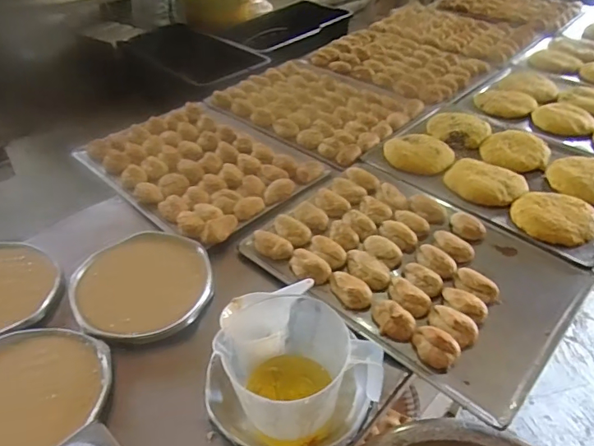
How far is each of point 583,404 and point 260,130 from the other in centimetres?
132.0

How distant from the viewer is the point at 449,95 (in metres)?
1.201

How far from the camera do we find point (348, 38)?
4.903 ft

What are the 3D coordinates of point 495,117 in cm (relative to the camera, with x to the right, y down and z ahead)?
(46.5, -24.8, 112.3)

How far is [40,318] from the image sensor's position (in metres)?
0.671

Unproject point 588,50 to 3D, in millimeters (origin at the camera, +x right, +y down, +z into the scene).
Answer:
(863, -509, 1415)

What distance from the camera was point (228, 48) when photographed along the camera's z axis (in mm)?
2775

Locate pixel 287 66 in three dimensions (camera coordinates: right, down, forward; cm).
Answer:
(-2.5, -43.2, 132.2)

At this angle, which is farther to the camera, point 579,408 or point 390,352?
point 579,408

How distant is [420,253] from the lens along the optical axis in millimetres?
755

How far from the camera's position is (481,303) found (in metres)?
0.659

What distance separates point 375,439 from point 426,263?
278 millimetres

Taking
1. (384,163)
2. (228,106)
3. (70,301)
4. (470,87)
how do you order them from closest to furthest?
(70,301) < (384,163) < (228,106) < (470,87)

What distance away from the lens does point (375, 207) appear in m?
0.835

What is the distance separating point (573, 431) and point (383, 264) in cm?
113.7

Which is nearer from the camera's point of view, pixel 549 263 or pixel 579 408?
pixel 549 263

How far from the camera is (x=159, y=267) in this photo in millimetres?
721

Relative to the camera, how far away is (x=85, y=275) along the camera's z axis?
71.3cm

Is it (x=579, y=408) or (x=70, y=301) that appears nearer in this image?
(x=70, y=301)

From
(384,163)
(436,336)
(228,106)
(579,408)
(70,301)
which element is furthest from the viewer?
(579,408)

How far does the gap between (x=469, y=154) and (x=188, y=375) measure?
0.714 meters

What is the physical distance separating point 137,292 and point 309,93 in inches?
27.56

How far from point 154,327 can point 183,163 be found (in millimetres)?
392
